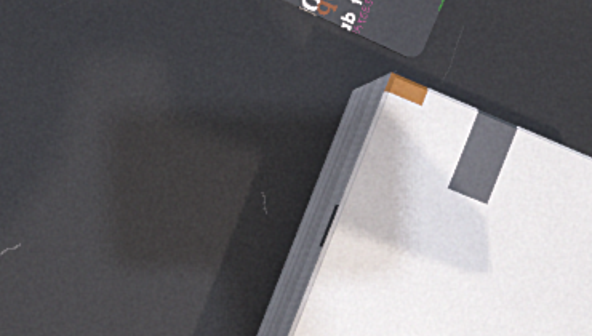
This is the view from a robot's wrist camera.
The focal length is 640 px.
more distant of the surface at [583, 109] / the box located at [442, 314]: surface at [583, 109]
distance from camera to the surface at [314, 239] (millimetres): 128
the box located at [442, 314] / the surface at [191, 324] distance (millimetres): 54
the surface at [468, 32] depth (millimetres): 154
